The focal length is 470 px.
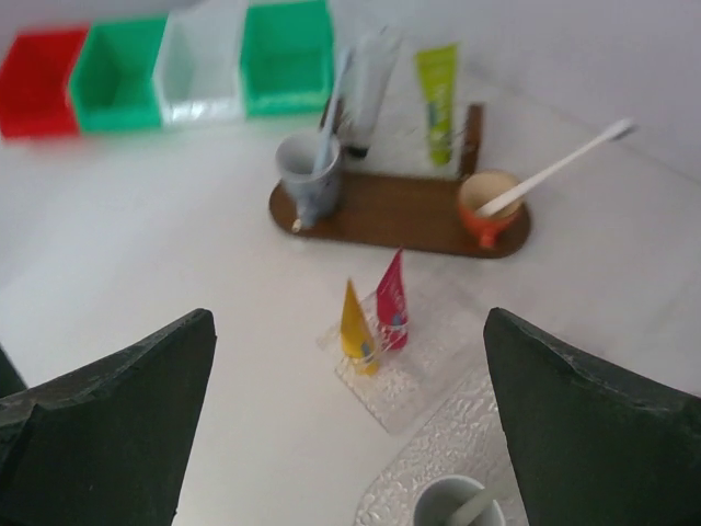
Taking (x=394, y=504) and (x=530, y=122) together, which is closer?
(x=394, y=504)

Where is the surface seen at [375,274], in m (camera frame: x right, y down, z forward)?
(0.029, 0.013, 0.549)

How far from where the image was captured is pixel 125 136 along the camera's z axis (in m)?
0.708

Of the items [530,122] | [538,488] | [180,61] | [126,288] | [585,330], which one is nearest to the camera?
[538,488]

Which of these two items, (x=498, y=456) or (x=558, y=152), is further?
(x=558, y=152)

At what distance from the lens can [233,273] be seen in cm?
56.8

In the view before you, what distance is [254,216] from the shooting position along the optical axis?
60.8 centimetres

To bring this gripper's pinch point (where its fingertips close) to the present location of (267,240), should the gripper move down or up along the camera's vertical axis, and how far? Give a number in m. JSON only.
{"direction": "up", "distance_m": 0.045}

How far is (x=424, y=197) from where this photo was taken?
565 millimetres

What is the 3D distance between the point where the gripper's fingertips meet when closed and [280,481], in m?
0.362

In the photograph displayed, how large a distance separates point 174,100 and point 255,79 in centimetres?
13.0

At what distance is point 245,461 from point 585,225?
1.500 feet

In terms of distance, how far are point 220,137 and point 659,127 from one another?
570 mm

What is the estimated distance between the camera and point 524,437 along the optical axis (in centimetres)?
11.4

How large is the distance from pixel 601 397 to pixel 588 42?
584 mm

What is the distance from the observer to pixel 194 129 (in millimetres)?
699

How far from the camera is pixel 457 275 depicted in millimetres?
537

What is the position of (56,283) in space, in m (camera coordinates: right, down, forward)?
(-0.367, 0.025, 0.590)

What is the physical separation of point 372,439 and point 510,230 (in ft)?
0.886

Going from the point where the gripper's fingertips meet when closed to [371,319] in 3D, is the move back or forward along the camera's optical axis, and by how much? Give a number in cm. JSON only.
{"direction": "forward", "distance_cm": 35.7}

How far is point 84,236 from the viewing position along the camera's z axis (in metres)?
0.623

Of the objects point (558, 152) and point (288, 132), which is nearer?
point (558, 152)

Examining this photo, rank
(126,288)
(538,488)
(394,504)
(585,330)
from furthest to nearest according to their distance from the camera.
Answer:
(126,288) > (585,330) > (394,504) > (538,488)

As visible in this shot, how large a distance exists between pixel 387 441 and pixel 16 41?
779 millimetres

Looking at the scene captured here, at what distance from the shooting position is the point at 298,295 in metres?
0.545

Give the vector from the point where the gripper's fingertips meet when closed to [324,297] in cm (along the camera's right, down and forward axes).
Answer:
(-2.9, 2.2, 39.1)

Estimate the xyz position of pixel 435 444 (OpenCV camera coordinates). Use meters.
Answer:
(0.082, 0.174, 0.450)
